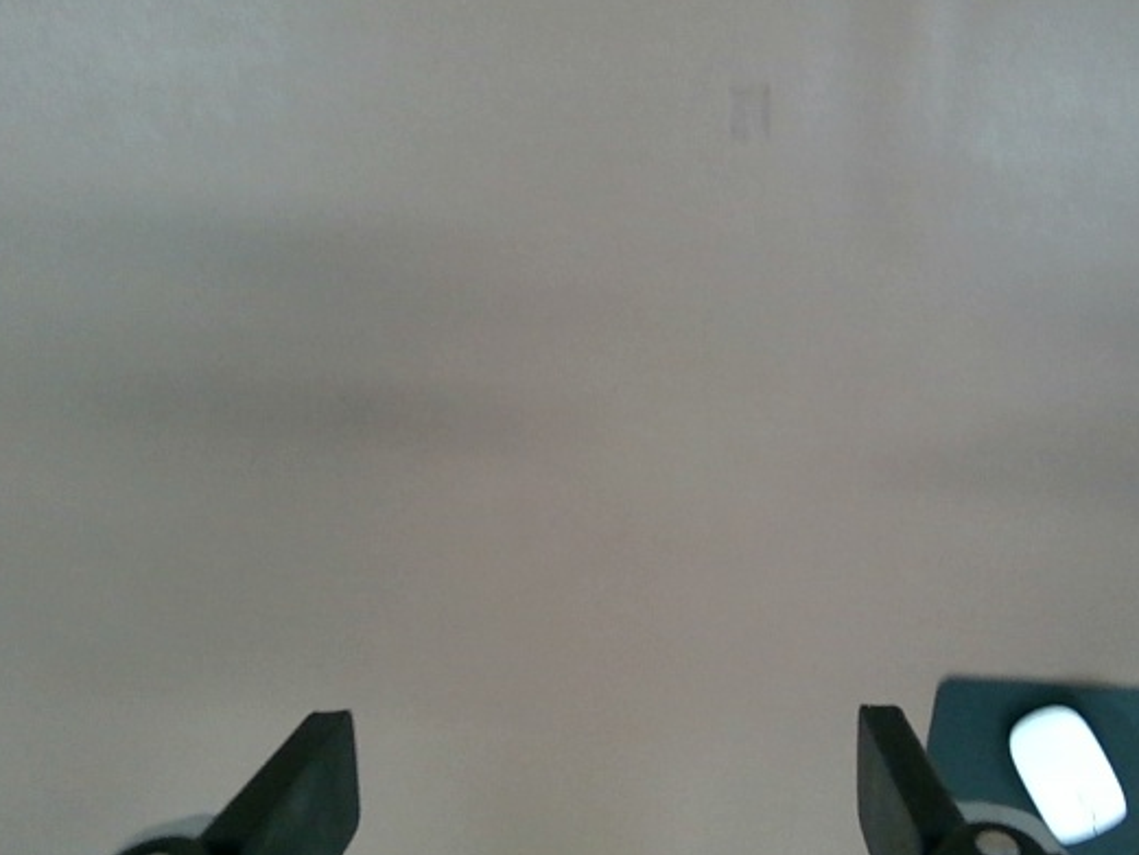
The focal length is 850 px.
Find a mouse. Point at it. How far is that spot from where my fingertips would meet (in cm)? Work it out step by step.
Where the fingertips would meet: at (611, 723), depth: about 16.4 cm
Mouse: at (1059, 755), depth: about 57.9 cm
Ahead = object depth - fingertip depth = 57.9 - 16.4 = 41.5 cm
Right of the fingertips: about 28.2 cm
Down from the fingertips: about 18.0 cm
Distance = sqrt(ahead^2 + right^2 + down^2) = sqrt(41.5^2 + 28.2^2 + 18.0^2) = 53.3 cm
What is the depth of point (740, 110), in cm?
47.6
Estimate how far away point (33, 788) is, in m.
0.599
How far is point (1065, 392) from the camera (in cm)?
52.4
